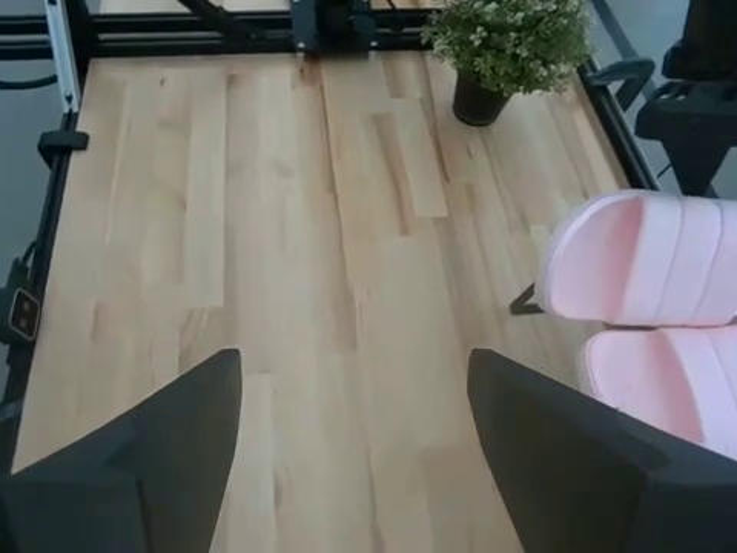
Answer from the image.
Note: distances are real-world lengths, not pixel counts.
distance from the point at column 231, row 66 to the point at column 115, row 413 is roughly 51.2 cm
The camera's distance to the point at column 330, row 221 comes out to 60.4 cm.
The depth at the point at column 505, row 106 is 74.1 cm.
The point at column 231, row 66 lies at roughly 71.5 cm from the camera.
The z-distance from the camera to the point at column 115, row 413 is 46.0 cm.
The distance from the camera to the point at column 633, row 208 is 36.9 cm.
